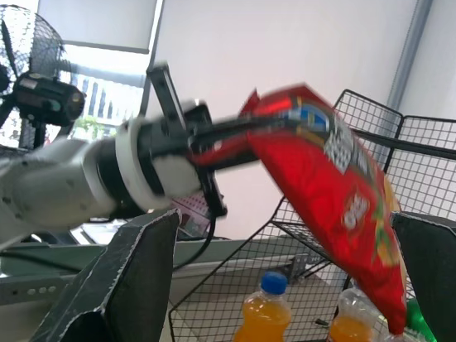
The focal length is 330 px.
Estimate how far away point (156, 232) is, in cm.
8.2
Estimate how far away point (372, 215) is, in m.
0.205
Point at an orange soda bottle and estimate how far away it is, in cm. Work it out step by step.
Position in the image: (266, 309)
Edge pixels: (243, 316), (285, 328)
Size in the image = √((285 - 243)² + (328 - 316)²) = 44 px
Physical size ≈ 4.9 cm
Depth = focal length × physical size / size in the image = 330 × 4.9 / 44 = 36.8 cm
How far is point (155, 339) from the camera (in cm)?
7.7
